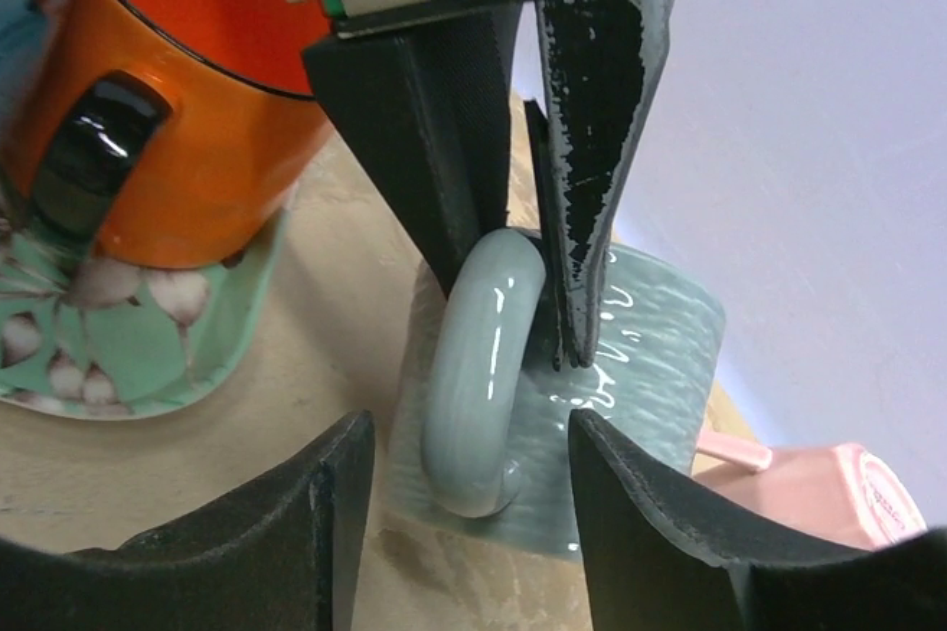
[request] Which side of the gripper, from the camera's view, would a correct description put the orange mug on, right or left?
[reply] left
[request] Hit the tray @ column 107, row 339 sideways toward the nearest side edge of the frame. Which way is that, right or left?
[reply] left
